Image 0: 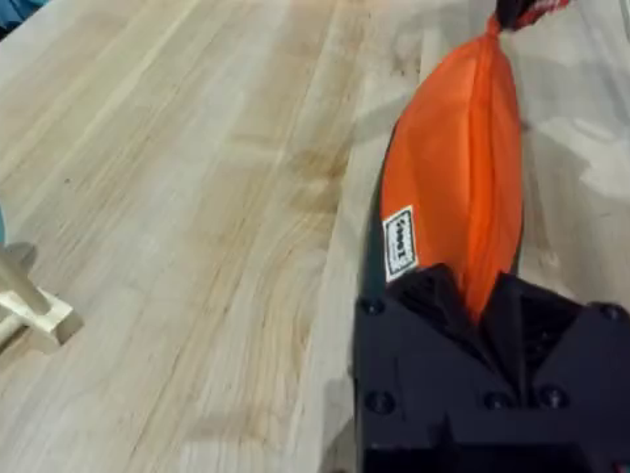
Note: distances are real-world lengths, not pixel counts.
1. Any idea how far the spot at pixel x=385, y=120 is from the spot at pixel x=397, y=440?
29.9 cm
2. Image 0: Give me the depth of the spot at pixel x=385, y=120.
37.4 cm
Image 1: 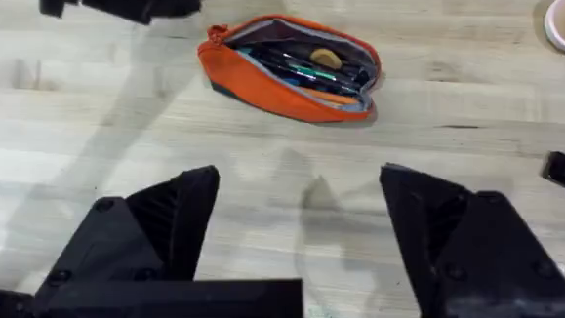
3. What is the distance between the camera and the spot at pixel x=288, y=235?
46.5 cm
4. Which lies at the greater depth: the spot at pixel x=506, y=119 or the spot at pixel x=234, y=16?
the spot at pixel x=234, y=16
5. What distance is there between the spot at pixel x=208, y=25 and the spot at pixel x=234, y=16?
4.0 cm
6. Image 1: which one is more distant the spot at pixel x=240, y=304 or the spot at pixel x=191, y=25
the spot at pixel x=191, y=25
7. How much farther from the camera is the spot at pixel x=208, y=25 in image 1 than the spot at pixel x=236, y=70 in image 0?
9.8 cm
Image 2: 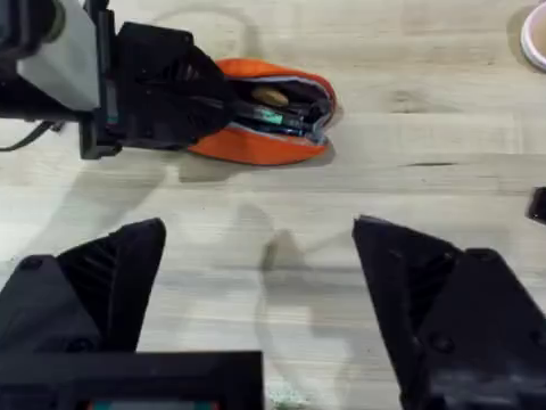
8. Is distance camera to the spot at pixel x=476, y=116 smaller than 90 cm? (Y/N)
Y
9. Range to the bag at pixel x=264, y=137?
43.6 cm
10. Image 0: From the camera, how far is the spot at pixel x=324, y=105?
38.4 cm
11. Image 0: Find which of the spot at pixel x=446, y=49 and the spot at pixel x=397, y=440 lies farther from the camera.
the spot at pixel x=446, y=49
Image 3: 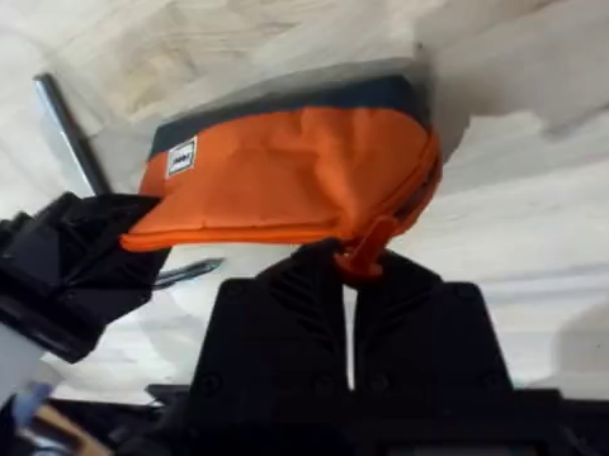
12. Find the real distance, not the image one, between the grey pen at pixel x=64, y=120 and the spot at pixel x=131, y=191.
8.0 cm
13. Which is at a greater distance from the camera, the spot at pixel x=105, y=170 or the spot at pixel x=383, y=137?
the spot at pixel x=105, y=170
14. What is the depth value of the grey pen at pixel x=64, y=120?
39.5 cm
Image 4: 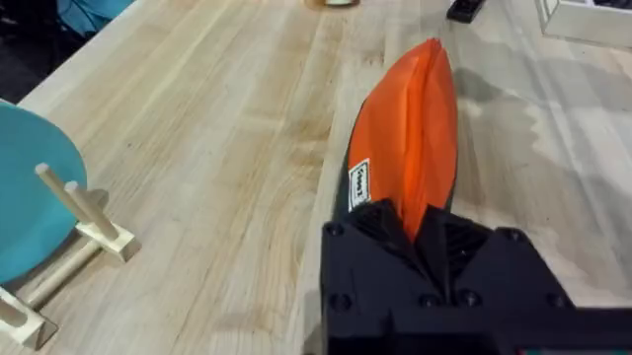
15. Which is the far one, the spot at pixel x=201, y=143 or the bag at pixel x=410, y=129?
the spot at pixel x=201, y=143
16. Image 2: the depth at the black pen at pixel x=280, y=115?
44.5 cm
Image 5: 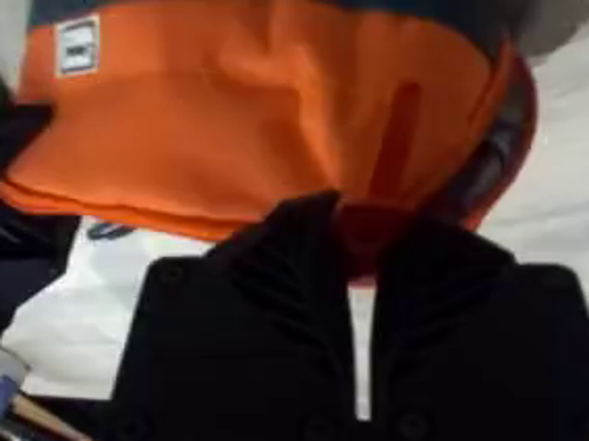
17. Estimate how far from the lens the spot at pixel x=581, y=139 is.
28.7 cm
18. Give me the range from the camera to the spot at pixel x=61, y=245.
34.8 cm
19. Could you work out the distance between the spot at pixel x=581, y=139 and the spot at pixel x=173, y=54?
15.8 cm
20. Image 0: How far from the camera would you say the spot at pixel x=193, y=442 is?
21.9 cm
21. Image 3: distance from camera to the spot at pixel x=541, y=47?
21.7 cm
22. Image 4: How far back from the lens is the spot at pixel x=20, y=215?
22.3 cm
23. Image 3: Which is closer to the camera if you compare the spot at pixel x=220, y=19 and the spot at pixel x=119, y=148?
the spot at pixel x=220, y=19
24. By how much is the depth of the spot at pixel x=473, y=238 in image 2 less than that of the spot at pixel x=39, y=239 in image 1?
7.0 cm
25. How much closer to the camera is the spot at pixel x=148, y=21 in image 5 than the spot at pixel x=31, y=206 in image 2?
22.8 cm
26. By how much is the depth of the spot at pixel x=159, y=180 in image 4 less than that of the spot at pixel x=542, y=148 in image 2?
15.2 cm
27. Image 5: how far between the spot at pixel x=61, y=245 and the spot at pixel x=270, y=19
16.5 cm
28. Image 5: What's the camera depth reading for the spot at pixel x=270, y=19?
23.5 cm
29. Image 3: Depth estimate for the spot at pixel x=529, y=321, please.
35.1 cm
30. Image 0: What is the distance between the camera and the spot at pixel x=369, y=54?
43.7 cm
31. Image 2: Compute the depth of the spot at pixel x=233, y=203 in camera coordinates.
47.5 cm
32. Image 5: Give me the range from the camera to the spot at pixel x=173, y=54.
25.6 cm
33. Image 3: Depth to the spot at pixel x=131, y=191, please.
44.1 cm
